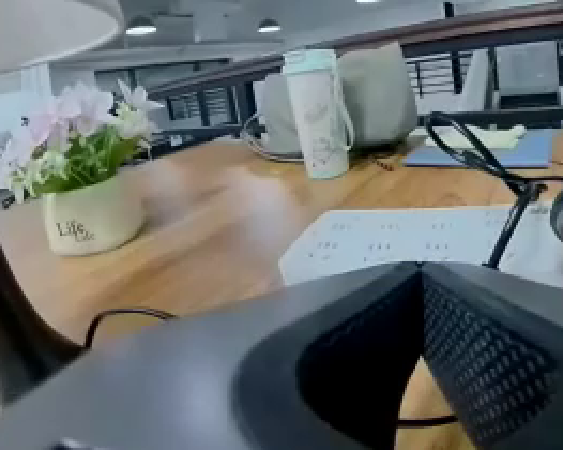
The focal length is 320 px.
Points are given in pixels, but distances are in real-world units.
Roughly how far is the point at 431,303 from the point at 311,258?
0.487ft

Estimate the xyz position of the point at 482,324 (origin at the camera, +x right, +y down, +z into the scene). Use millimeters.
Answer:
(47, 29, 74)

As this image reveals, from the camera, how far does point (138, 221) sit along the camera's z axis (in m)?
0.461

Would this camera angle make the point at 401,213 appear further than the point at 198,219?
No

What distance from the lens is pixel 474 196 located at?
305 millimetres

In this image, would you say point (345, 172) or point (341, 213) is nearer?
point (341, 213)

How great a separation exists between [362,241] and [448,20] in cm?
58.0

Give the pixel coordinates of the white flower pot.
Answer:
(73, 226)

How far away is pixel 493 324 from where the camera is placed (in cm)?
7.0

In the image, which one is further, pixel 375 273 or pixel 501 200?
pixel 501 200

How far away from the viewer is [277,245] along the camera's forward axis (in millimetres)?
343

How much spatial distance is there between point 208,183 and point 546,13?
28.00 inches

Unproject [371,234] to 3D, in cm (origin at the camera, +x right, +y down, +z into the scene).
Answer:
(6.6, 0.9, 24.9)

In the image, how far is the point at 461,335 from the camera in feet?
0.282

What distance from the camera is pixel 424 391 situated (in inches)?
6.19

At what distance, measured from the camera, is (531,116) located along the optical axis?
1.622ft

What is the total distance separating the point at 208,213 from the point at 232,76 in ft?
2.496

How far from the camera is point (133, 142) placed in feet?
1.398
